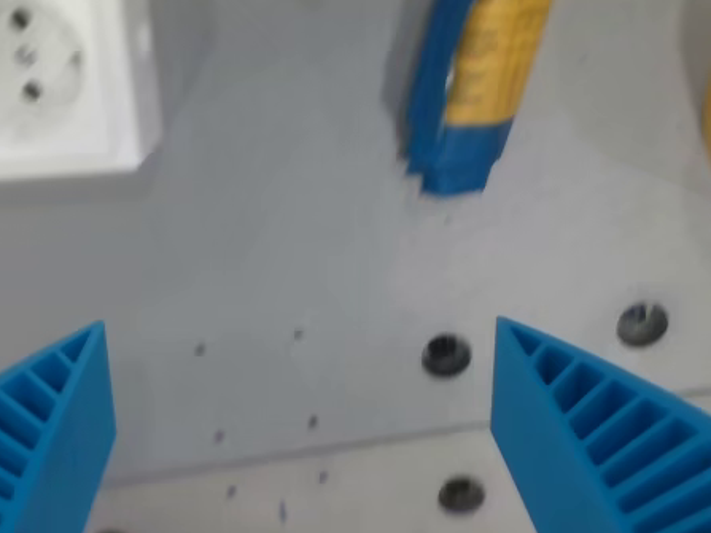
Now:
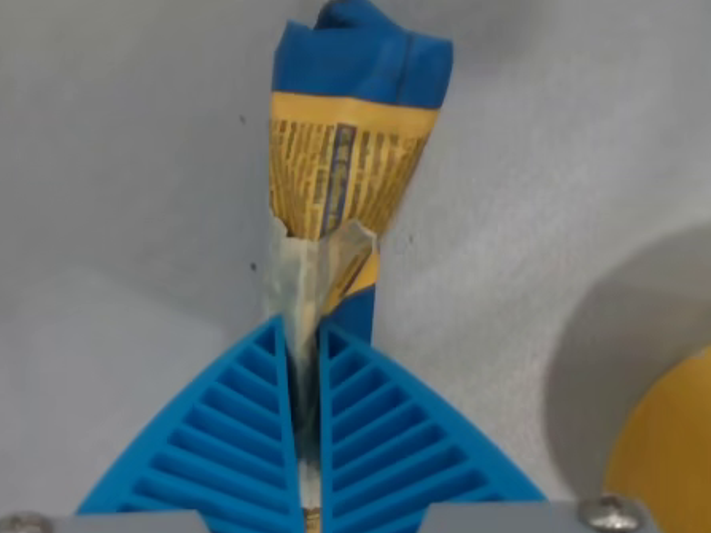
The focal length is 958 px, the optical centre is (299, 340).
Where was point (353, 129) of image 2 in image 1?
out of view
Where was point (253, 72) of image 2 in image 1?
out of view
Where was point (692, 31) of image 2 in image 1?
out of view
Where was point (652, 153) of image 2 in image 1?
out of view
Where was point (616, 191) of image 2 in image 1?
out of view
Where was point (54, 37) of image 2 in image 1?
out of view
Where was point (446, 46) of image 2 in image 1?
out of view
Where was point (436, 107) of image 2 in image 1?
out of view
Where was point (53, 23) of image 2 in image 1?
out of view
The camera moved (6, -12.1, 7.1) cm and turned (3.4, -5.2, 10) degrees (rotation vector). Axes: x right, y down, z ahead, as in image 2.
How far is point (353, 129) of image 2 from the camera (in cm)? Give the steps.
Same point in image 1: out of view, so can't triangulate
Depth ~ 15.9 cm
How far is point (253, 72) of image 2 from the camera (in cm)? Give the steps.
Same point in image 1: out of view, so can't triangulate
Depth ~ 19.8 cm
